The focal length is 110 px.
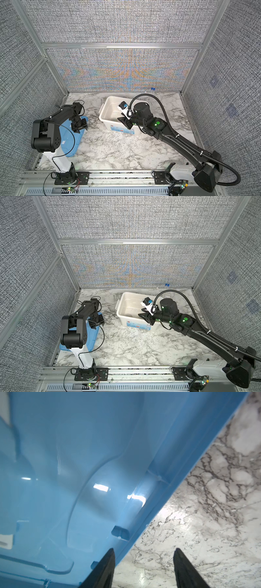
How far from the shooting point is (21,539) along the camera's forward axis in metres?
0.137

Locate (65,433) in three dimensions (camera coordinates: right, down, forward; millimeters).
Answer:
(-42, -35, 79)

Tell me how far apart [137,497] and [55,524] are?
0.294 feet

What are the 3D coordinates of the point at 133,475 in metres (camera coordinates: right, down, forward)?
(0.003, -0.011, 0.088)

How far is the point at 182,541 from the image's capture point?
130 mm

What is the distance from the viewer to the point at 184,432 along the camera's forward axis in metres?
0.073

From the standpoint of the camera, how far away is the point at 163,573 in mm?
169

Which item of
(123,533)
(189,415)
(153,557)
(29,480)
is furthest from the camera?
(153,557)

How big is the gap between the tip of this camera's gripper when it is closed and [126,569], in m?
0.099

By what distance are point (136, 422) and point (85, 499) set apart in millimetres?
72

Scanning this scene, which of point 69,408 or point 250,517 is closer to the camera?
point 69,408

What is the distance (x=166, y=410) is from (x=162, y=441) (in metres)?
0.017

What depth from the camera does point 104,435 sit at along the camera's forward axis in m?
0.077

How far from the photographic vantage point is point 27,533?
5.15 inches

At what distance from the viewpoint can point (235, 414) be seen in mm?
67

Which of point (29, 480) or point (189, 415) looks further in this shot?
point (29, 480)

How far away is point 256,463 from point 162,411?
0.088 metres

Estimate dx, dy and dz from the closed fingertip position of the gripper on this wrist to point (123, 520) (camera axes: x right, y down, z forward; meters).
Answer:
(-0.017, -0.024, 0.020)

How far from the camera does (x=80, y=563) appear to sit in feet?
0.510

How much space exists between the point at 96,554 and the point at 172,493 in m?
0.124

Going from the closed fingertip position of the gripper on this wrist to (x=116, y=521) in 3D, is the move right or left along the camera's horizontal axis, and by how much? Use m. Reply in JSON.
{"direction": "left", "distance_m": 0.024}

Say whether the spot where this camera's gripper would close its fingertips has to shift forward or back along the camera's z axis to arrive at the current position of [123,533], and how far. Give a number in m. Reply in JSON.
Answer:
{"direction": "forward", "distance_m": 0.028}

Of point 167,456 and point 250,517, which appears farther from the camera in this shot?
point 250,517

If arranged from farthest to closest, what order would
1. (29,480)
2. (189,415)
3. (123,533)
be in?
(123,533), (29,480), (189,415)

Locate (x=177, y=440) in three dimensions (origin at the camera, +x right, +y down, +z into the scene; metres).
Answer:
(0.034, -0.033, 0.075)

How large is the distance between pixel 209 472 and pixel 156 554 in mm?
117

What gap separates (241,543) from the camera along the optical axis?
0.407ft
